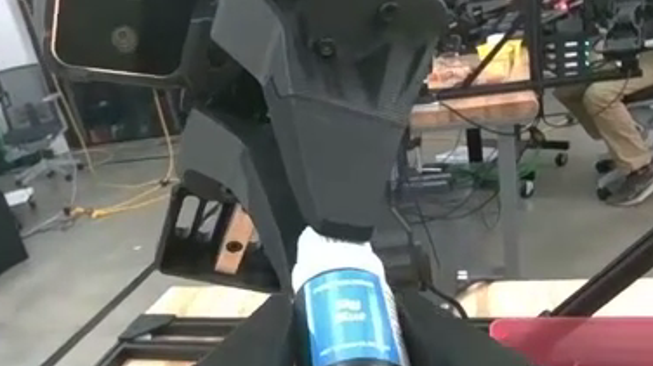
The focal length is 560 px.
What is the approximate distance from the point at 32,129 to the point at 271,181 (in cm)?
604.5

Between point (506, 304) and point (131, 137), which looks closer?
point (506, 304)

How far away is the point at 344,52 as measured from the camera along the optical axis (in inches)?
6.36

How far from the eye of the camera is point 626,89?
10.957 feet

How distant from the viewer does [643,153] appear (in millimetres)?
3295

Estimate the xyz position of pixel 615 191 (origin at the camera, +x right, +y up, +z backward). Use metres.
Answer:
(1.737, -0.057, -3.470)

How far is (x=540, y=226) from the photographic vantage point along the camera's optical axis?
3.178m

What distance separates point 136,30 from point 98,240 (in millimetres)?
4431

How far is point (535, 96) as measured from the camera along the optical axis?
6.813ft

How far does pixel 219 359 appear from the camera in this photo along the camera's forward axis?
2.89 inches

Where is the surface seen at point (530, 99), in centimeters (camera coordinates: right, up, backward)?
(71.9, 29.2, -205.1)

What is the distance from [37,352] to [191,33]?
9.919ft

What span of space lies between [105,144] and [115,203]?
3.902 feet

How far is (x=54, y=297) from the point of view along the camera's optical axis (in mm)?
3331

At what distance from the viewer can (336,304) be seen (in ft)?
0.331

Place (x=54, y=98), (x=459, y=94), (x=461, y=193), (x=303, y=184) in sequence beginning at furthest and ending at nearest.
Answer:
(x=54, y=98), (x=461, y=193), (x=459, y=94), (x=303, y=184)

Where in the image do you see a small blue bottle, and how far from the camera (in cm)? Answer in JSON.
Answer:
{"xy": [353, 320], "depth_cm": 9.7}

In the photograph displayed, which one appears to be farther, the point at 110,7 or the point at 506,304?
the point at 506,304
